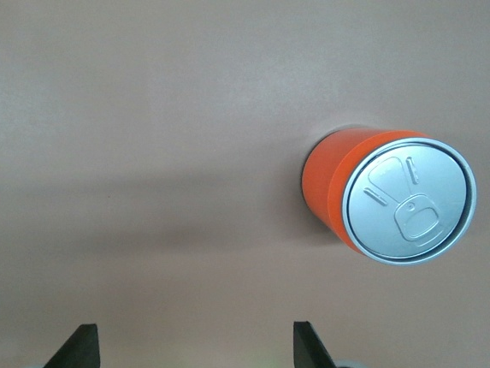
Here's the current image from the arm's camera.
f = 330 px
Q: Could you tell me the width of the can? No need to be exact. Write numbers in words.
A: sixteen centimetres
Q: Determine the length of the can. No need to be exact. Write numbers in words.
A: twenty-five centimetres
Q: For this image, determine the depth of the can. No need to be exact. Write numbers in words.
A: forty centimetres
